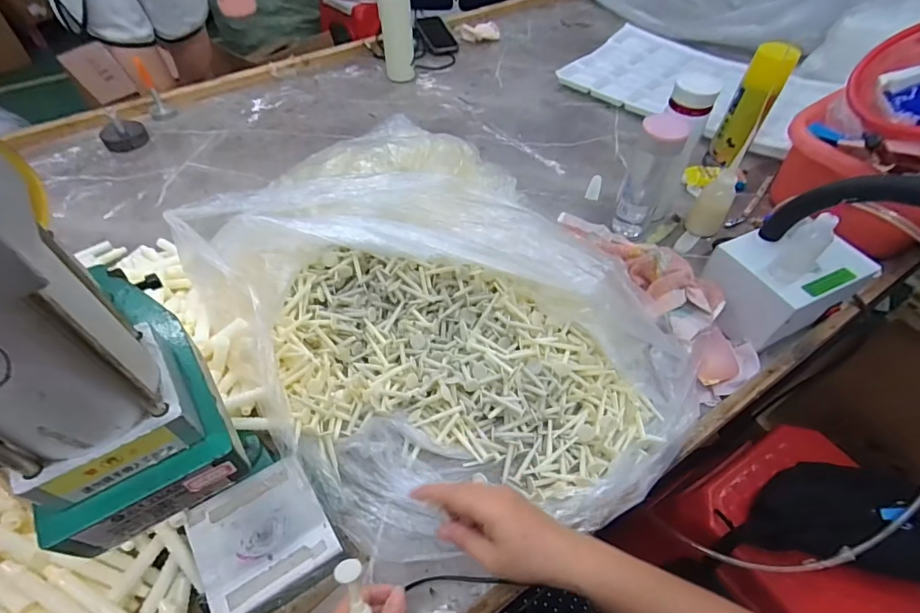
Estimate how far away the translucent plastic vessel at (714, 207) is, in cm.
72.1
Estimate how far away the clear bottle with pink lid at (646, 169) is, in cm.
68.5
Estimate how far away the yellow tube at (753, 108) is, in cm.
76.1
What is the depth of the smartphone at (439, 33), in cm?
115.9
